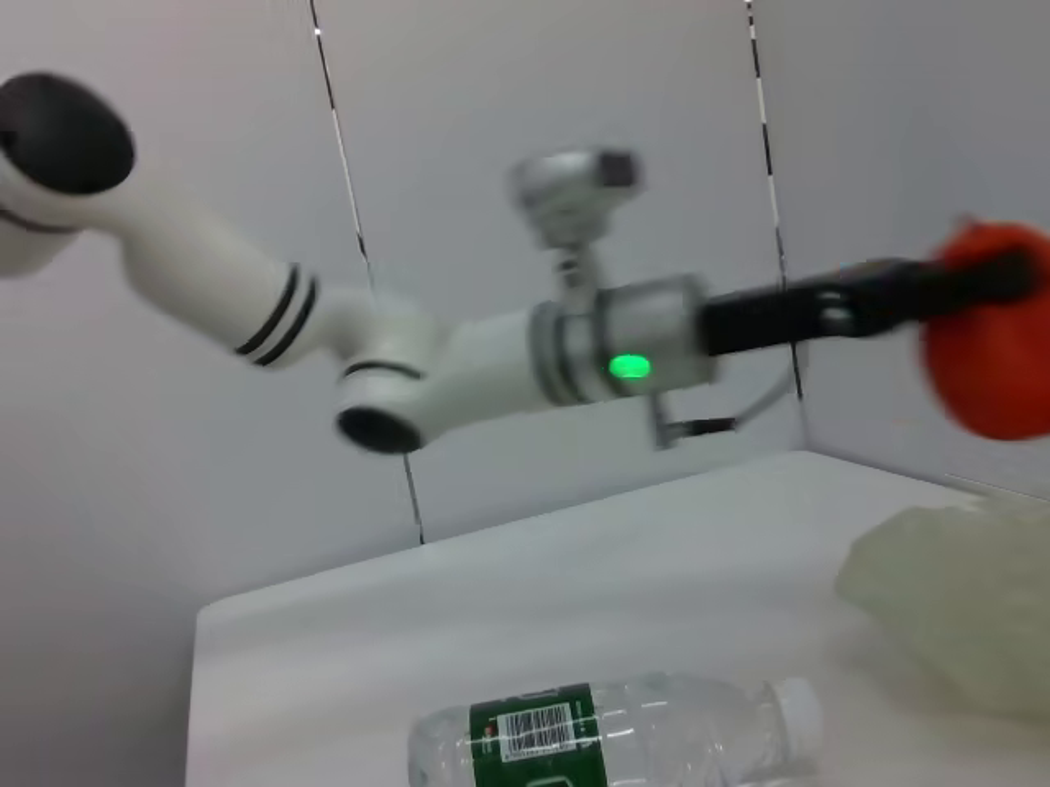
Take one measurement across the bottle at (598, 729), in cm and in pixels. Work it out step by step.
Physical size ≈ 17.7 cm
Endpoints: (414, 729), (821, 729)
Size in pixels = 821 - 414 = 407 px
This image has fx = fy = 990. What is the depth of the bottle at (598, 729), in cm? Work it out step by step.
Depth = focal length × physical size / size in pixels = 990 × 17.7 / 407 = 43.1 cm
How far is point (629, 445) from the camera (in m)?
0.985
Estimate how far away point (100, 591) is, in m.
0.844
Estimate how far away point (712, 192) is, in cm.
96.9
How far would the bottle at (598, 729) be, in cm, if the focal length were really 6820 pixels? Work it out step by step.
Depth = focal length × physical size / size in pixels = 6820 × 17.7 / 407 = 296.6 cm
